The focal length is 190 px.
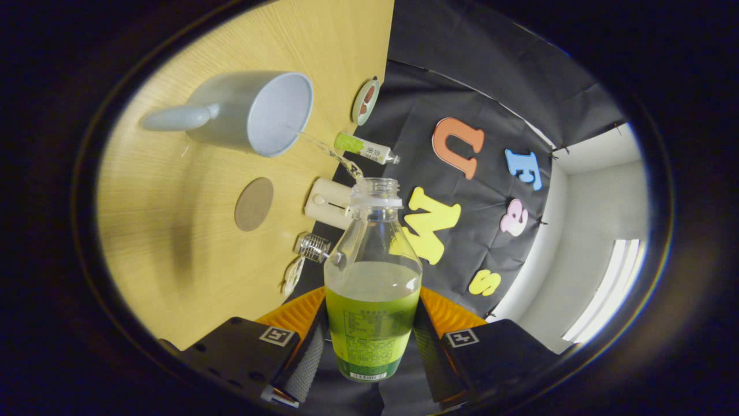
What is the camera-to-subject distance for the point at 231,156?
18.9 cm

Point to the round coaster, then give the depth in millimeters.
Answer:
(254, 203), 298 millimeters

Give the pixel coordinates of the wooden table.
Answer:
[173, 249]

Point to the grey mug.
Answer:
(254, 113)

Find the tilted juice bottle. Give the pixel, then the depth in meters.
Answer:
(372, 289), 0.094 meters

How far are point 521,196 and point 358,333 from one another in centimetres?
123.6

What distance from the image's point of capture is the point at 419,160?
800 mm

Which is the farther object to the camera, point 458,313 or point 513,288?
point 513,288

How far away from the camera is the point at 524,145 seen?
2.715 ft

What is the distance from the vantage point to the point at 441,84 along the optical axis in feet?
2.353

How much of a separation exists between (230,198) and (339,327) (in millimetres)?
263

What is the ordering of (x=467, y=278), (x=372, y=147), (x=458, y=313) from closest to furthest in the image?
(x=458, y=313) < (x=372, y=147) < (x=467, y=278)

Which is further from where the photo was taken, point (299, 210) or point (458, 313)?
point (299, 210)

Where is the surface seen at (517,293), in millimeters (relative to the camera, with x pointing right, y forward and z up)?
(1217, 1061, -803)

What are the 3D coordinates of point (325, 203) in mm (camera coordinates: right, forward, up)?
(-137, 503, 25)

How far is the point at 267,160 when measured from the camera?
286 mm

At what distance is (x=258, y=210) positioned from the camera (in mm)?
322

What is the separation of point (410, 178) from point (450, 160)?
0.230m

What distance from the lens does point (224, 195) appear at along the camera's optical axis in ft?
0.678

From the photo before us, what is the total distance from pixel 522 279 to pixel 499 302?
0.289 metres

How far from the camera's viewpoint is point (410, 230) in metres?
0.854
